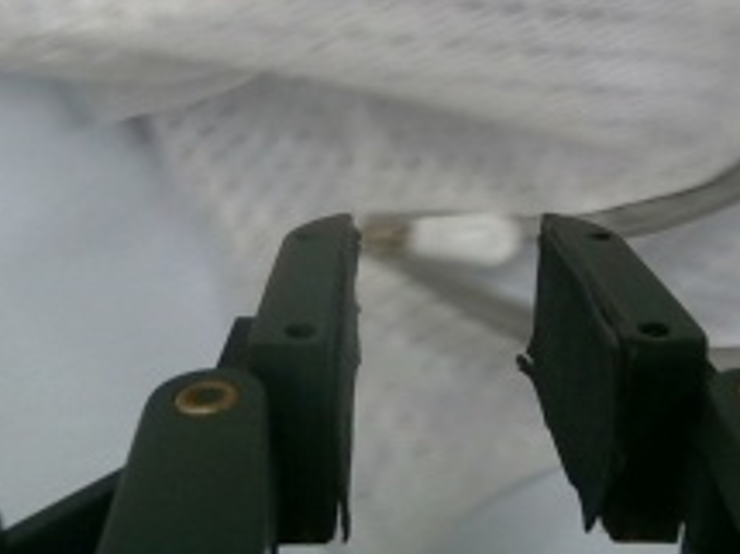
**When you look at this photo, can you tell me which of the two, the point at <700, 545> or the point at <531, 170>, is positioned farther away from the camera that took it?**
the point at <531, 170>

**Length of the straight line joining the point at <122, 156> and the point at <49, 43>?**
2.6 cm

**Estimate the distance between the camera and the point at <270, 201>.**
15.5 cm

**Find the distance between the point at <125, 345> and the camera.**
14.8 cm

**Straight-line distance, the point at <700, 545> to the point at <270, 201>?**
10.7 cm

**The point at <648, 504> and the point at <122, 156>: how much farther off is the second one?**
7.8 cm

